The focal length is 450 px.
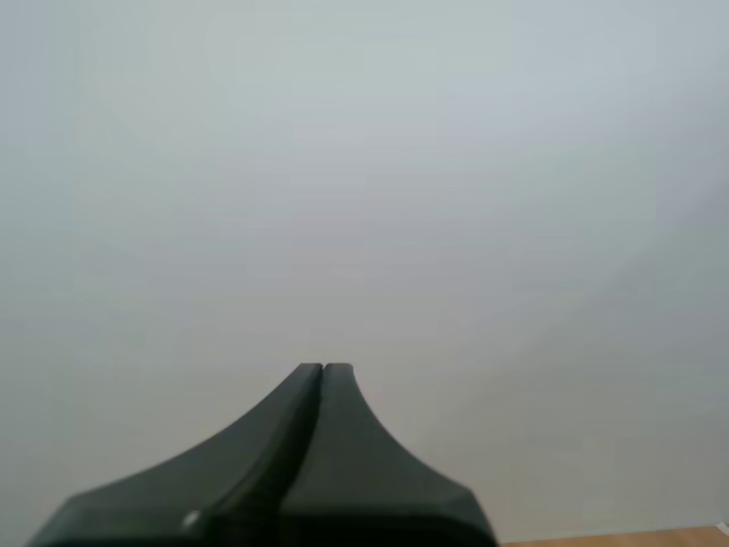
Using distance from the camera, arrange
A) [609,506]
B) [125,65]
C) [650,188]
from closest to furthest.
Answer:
1. [125,65]
2. [650,188]
3. [609,506]

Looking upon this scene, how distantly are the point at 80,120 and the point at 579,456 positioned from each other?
69.2 cm

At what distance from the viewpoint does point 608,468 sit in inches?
21.74

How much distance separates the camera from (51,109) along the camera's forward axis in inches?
17.96

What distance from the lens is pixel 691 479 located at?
1.831 ft

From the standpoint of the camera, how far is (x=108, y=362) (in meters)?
0.51

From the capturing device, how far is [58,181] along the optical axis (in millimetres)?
473

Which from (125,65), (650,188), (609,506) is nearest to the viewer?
(125,65)

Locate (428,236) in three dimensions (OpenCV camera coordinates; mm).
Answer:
(64, -41, 508)

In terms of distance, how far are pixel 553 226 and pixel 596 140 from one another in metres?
0.11

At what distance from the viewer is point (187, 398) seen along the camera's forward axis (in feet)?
1.71

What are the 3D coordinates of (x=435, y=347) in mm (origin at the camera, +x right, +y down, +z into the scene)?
(74, 88, 525)

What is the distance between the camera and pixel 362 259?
20.00 inches

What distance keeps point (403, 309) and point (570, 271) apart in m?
0.20

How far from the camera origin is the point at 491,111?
0.49 m

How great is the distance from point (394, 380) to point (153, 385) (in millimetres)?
284

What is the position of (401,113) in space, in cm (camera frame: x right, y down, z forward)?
(3.1, -17.2, 47.9)

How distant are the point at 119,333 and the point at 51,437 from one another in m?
0.15

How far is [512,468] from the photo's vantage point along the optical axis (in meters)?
0.55

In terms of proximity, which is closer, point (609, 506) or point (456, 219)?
point (456, 219)

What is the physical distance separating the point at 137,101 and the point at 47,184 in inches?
5.27

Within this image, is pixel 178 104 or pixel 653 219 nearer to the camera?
pixel 178 104

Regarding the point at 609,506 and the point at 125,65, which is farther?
the point at 609,506
